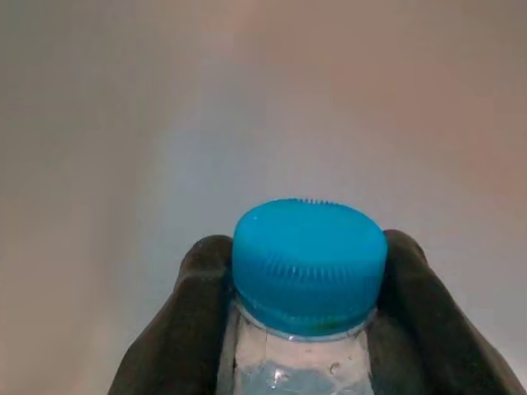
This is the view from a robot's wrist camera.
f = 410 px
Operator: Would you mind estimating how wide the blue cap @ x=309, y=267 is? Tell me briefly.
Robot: A gripper closing on the blue cap @ x=309, y=267 needs an opening of about 2.8 cm.
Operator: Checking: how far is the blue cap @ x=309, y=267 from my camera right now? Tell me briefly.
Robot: The depth of the blue cap @ x=309, y=267 is 7.0 cm.
